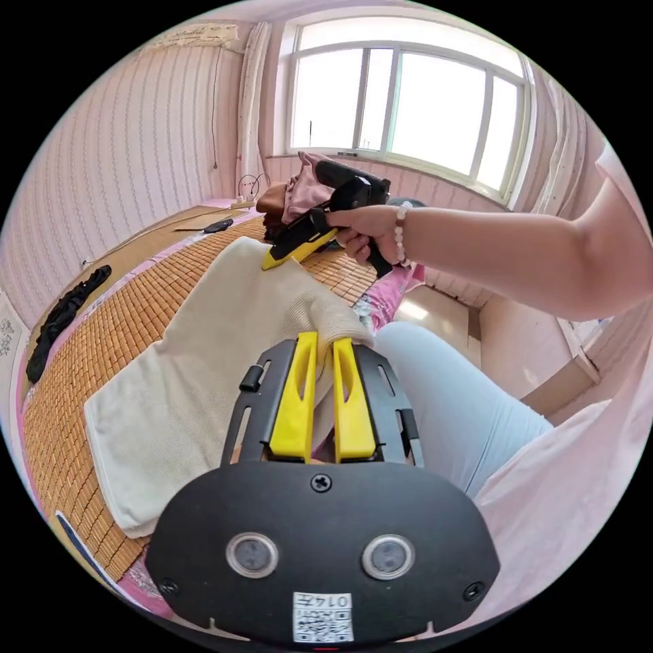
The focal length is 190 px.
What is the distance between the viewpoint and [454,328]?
4.992ft

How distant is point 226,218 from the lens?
1216 millimetres

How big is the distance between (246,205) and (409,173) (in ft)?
4.866

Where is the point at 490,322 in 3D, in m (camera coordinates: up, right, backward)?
(0.093, 1.481, -1.383)

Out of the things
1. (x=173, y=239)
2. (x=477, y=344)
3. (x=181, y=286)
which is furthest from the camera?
(x=477, y=344)

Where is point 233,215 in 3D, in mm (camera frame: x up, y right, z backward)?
(921, -748, -1237)

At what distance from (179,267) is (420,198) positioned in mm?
1883

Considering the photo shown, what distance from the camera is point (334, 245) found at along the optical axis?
2.650ft

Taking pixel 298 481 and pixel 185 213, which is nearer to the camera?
pixel 298 481

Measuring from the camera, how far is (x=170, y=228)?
113.7cm

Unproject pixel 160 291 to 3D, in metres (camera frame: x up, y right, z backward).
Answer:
(0.170, -0.687, -0.594)

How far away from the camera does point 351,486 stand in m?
0.045

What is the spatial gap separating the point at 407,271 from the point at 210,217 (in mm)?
1573

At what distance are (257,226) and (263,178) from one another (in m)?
1.565

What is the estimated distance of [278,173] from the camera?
1825 mm

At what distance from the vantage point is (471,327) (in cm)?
155.4

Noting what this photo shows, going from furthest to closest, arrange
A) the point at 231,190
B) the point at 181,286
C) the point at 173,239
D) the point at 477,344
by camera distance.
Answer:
the point at 231,190, the point at 477,344, the point at 173,239, the point at 181,286

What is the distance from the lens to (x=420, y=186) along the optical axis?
1285 mm

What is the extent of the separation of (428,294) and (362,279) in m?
1.441

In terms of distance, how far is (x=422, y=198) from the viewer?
1344 mm

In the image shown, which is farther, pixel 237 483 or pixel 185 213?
pixel 185 213

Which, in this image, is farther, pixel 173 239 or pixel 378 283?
pixel 173 239

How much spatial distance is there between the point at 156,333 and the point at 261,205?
2.144 feet
